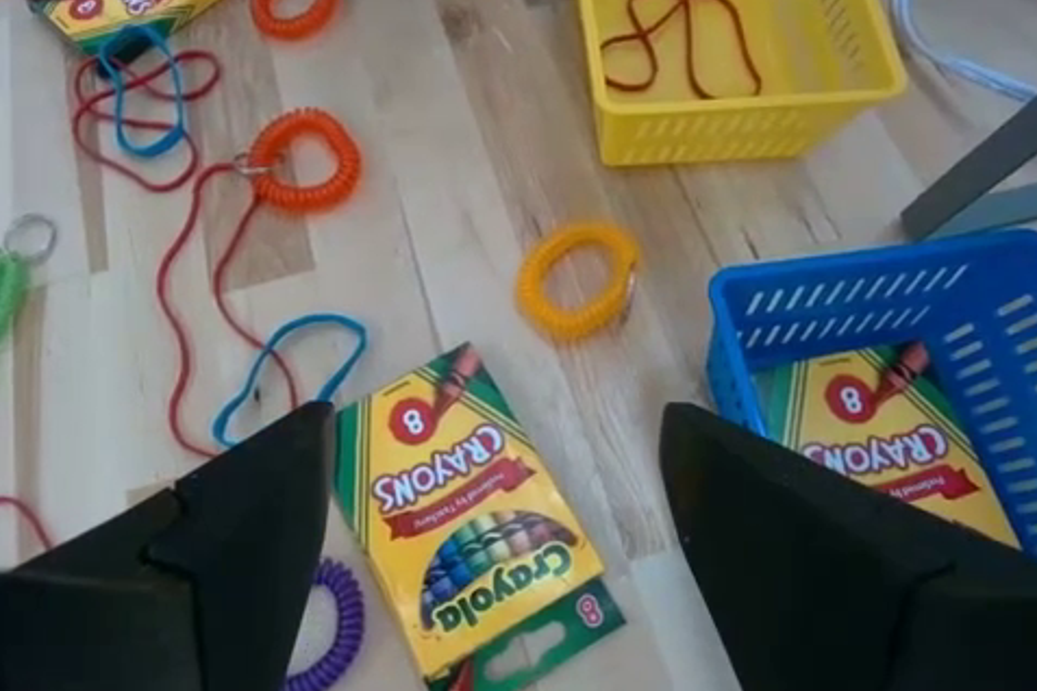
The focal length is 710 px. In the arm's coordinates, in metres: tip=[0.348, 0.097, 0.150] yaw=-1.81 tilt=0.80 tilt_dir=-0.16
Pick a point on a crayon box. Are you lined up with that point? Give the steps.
Crayon box: at (464, 513)
Spot straight below the gripper: (493, 546)
Error right in the picture ≈ -0.010 m
Error up in the picture ≈ 0.011 m
Picture right, in the arm's axes = (cos(yaw), sin(yaw)) = (cos(-1.81), sin(-1.81)) = (-0.237, -0.972)
Picture up, in the arm's axes = (-sin(yaw), cos(yaw)) = (0.972, -0.237)
Move = error right × picture right + error up × picture up = -0.010 × (-0.237, -0.972) + 0.011 × (0.972, -0.237) = (0.013, 0.007) m
Target = tip + move = (0.348, 0.097) + (0.013, 0.007) = (0.361, 0.104) m
Length of the move = √(0.013² + 0.007²) = 0.015 m
Lined up (within 0.02 m)? 0.015 < 0.02, so yes
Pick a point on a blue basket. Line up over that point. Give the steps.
Blue basket: at (953, 353)
Spot straight below the gripper: (493, 546)
Error right in the picture ≈ 0.169 m
Error up in the picture ≈ 0.066 m
Picture right, in the arm's axes = (cos(yaw), sin(yaw)) = (cos(-1.81), sin(-1.81)) = (-0.237, -0.972)
Picture up, in the arm's axes = (-sin(yaw), cos(yaw)) = (0.972, -0.237)
Move = error right × picture right + error up × picture up = 0.169 × (-0.237, -0.972) + 0.066 × (0.972, -0.237) = (0.024, -0.180) m
Target = tip + move = (0.348, 0.097) + (0.024, -0.180) = (0.372, -0.083) m
Length of the move = √(0.024² + (-0.180)²) = 0.182 m
Lined up to begin with (within 0.02 m)? 0.182 ≥ 0.02, so no
